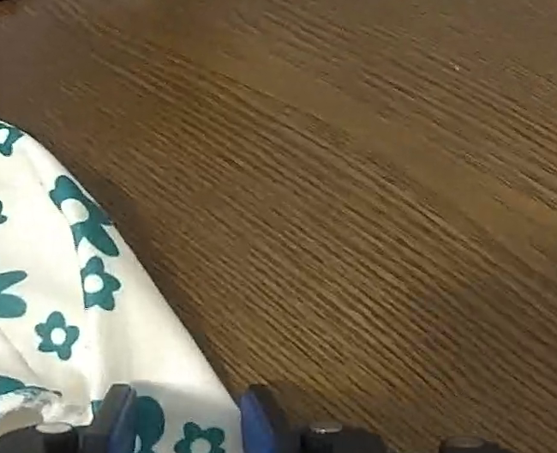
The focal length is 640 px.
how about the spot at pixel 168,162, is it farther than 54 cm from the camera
no
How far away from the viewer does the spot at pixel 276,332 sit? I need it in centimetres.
Maybe 18.7 cm.
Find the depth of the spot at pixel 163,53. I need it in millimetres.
259 mm, roughly.
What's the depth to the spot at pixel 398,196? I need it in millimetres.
Looks like 211 mm.
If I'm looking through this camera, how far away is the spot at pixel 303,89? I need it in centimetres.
Estimated at 24.1 cm.
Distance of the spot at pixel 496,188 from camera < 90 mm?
no
